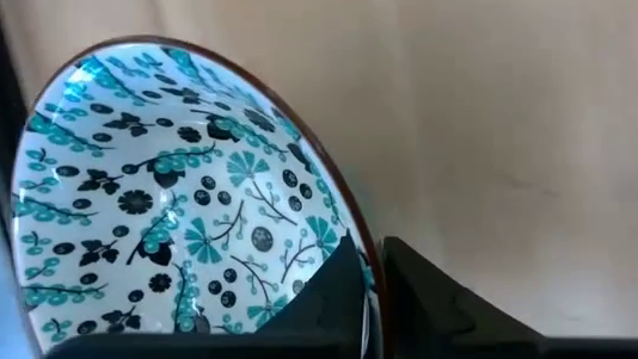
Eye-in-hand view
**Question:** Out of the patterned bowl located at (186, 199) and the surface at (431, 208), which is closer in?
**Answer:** the surface at (431, 208)

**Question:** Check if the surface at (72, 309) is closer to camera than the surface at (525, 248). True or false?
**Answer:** false

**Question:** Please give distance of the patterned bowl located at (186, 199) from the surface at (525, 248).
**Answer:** 11.5cm

